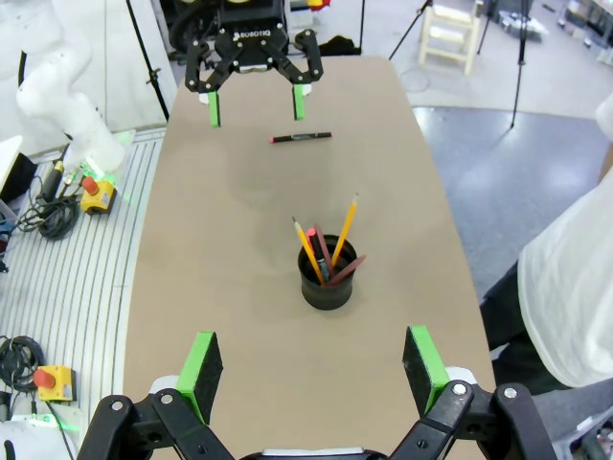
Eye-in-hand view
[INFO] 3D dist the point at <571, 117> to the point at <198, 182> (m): 2.94
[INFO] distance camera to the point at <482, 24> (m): 2.76
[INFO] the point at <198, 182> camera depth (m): 0.69
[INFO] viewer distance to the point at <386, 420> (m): 0.45
